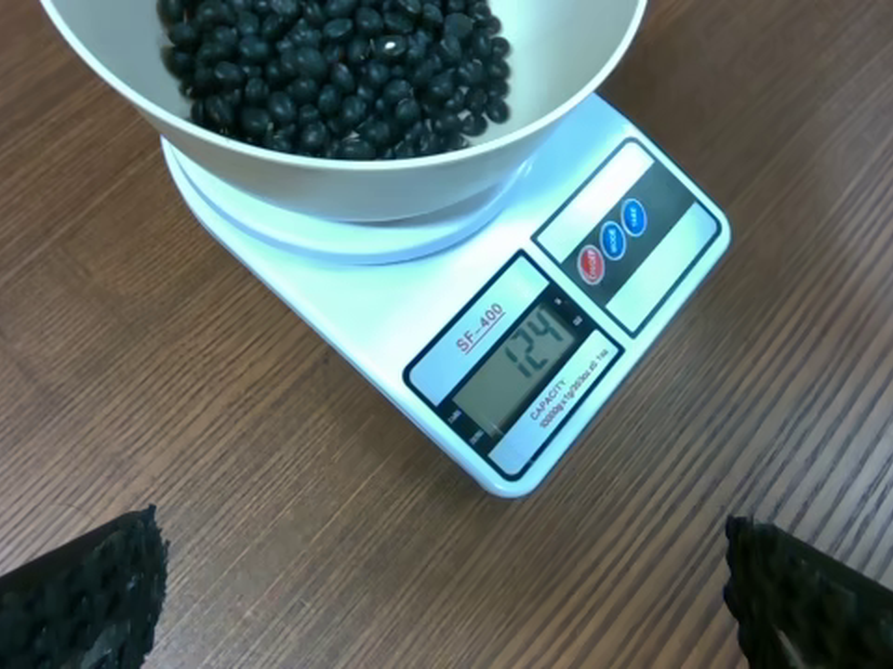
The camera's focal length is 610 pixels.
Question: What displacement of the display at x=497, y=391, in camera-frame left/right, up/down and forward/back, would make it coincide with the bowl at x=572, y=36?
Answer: Right 2.4 centimetres, up 12.1 centimetres, back 1.5 centimetres

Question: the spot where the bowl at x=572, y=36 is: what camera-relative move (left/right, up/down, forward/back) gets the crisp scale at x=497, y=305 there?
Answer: Right 2.4 centimetres, up 9.0 centimetres, back 2.0 centimetres

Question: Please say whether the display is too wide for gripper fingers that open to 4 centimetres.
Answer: No

